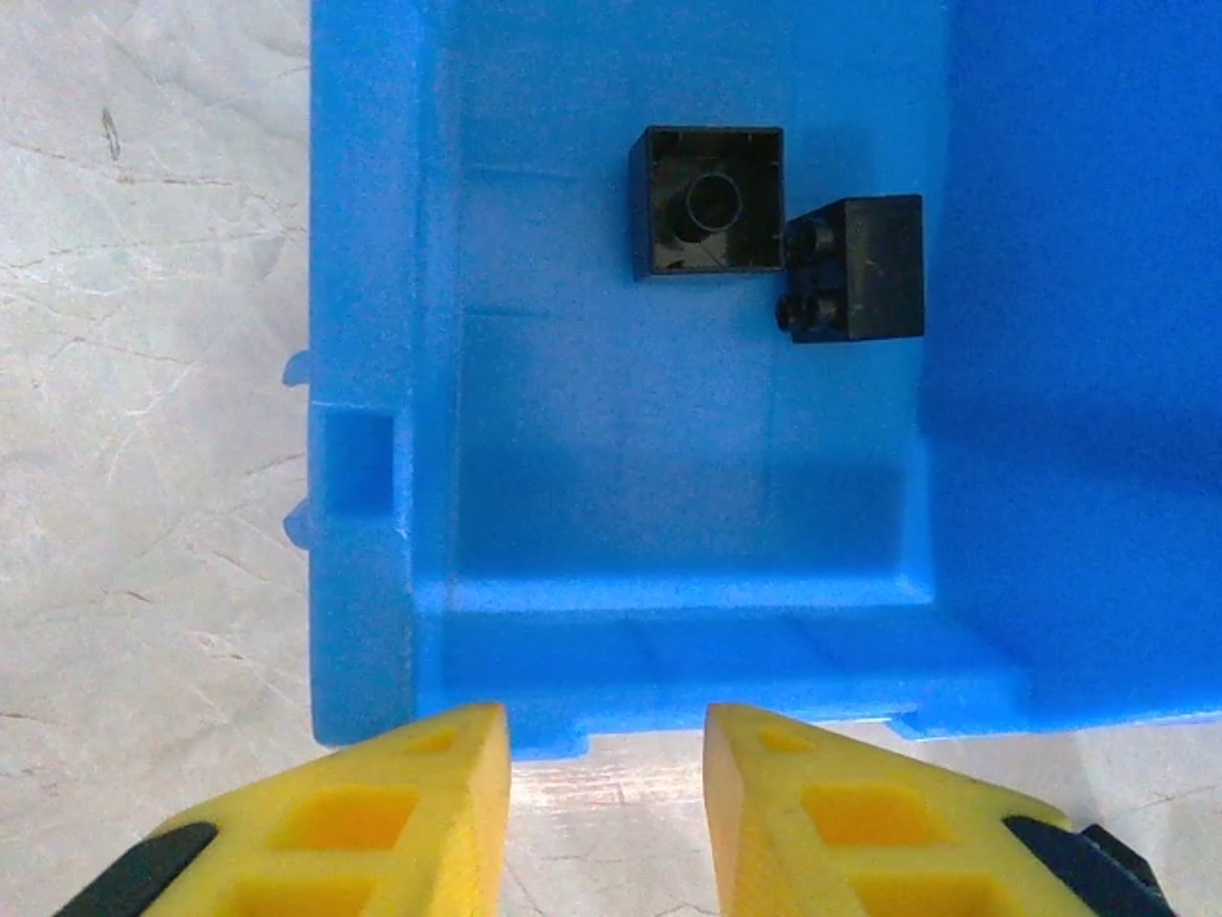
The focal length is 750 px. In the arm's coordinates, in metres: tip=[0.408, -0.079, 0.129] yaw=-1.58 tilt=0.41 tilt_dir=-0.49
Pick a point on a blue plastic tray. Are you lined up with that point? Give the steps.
Blue plastic tray: at (600, 507)
Going straight down, the gripper lands at: (526, 563)
Error right in the picture ≈ 0.019 m
Error up in the picture ≈ 0.014 m
Picture right, in the arm's axes = (cos(yaw), sin(yaw)) = (cos(-1.58), sin(-1.58)) = (-0.009, -1.000)
Picture up, in the arm's axes = (-sin(yaw), cos(yaw)) = (1.000, -0.009)
Move = error right × picture right + error up × picture up = 0.019 × (-0.009, -1.000) + 0.014 × (1.000, -0.009) = (0.014, -0.019) m
Goal = tip + move = (0.408, -0.079) + (0.014, -0.019) = (0.422, -0.098) m
Length of the move = √(0.014² + (-0.019)²) = 0.024 m
Lined up (within 0.02 m)? 0.024 ≥ 0.02, so no
